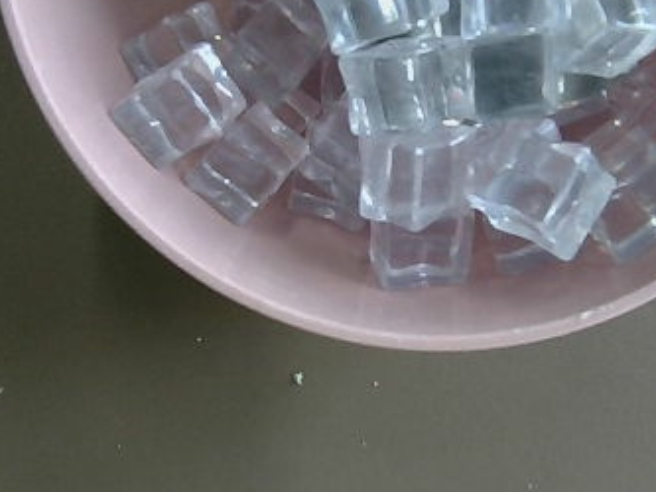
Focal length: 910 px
Question: Measure how far the spot at (186, 260) and the spot at (306, 219) are from each other.
[A] 6.8 centimeters
[B] 4.7 centimeters
[C] 10.0 centimeters
[D] 3.2 centimeters
Answer: A

Question: Is the spot at (205, 479) in excess of 59 centimeters from the lens?
[A] Yes
[B] No
Answer: B

Question: Estimate the extra distance from the camera to the spot at (428, 270) compared with the spot at (548, 24).
[A] 3.9 centimeters
[B] 7.7 centimeters
[C] 15.2 centimeters
[D] 2.0 centimeters
Answer: A

Question: please estimate depth for the spot at (306, 219)
[A] 7.6 centimeters
[B] 14.2 centimeters
[C] 26.5 centimeters
Answer: C

Question: what is distance of the spot at (552, 339) to the camera
[A] 16.0 centimeters
[B] 29.7 centimeters
[C] 102.7 centimeters
[D] 55.2 centimeters
Answer: B

